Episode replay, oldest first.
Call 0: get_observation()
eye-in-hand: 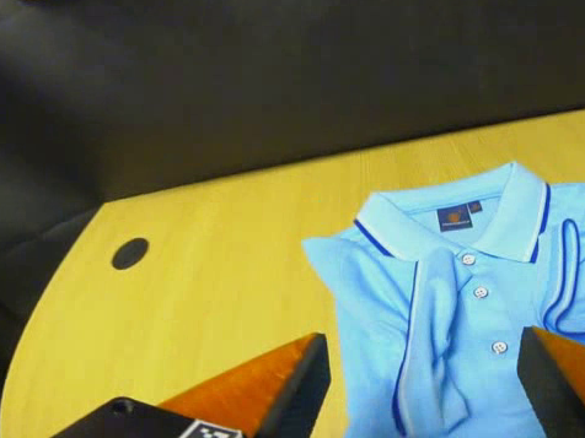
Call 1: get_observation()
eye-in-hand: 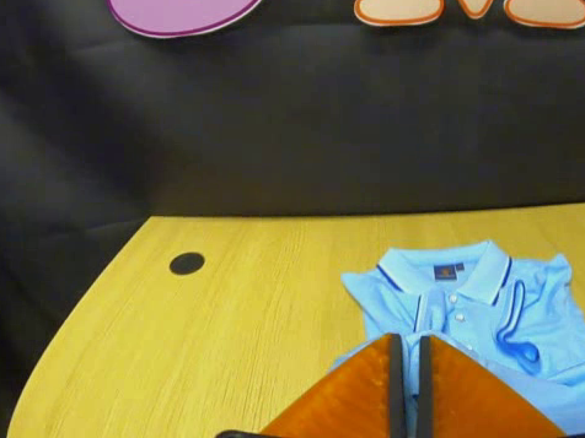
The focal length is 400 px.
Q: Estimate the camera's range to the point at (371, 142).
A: Estimated at 51 cm.
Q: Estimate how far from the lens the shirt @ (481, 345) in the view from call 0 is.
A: 19 cm.
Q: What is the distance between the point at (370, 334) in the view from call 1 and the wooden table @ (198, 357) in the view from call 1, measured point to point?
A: Estimated: 19 cm.
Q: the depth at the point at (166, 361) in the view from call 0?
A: Somewhere near 28 cm.
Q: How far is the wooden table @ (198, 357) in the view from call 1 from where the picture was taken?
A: Looks like 39 cm.
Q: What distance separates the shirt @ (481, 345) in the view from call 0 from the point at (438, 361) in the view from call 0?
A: That's roughly 3 cm.
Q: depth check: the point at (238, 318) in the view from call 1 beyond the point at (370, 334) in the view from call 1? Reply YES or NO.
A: YES
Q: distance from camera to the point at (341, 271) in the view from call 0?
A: Its depth is about 27 cm.
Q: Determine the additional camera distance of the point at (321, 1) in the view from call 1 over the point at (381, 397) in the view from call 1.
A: Close to 31 cm.
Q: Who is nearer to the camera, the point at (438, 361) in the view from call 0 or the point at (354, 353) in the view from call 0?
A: The point at (438, 361) in the view from call 0 is closer to the camera.
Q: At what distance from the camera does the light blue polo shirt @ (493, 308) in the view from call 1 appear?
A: I'd say 36 cm.
